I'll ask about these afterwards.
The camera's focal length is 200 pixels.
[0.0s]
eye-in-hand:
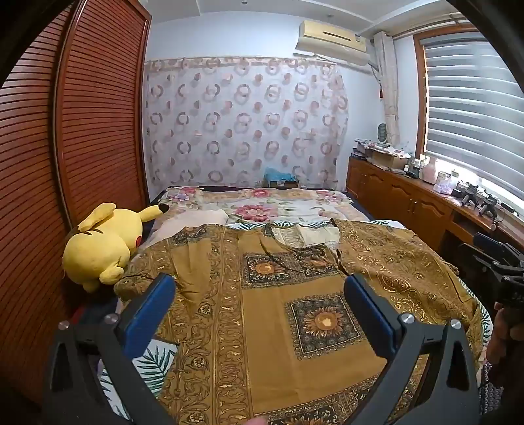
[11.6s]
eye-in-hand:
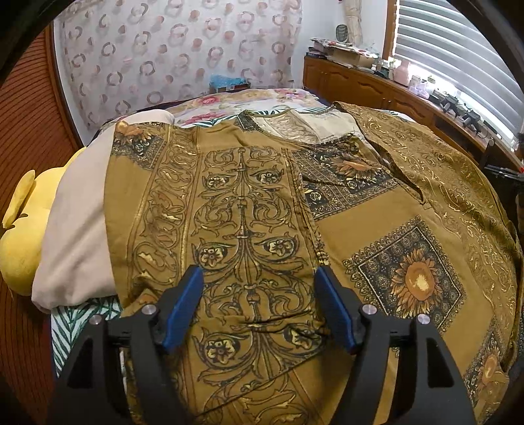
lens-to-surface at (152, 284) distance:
0.1 m
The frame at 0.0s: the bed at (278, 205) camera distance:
1.3 m
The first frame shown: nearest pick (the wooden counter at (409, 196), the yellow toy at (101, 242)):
The yellow toy
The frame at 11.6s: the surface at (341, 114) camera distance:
0.3 m
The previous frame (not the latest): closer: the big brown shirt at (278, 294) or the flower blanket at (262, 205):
The big brown shirt
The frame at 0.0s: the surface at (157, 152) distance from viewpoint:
1.9 m
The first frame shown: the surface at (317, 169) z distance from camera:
2.2 m
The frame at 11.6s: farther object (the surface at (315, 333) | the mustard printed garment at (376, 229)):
The mustard printed garment at (376, 229)
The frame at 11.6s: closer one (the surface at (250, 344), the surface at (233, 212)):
The surface at (250, 344)
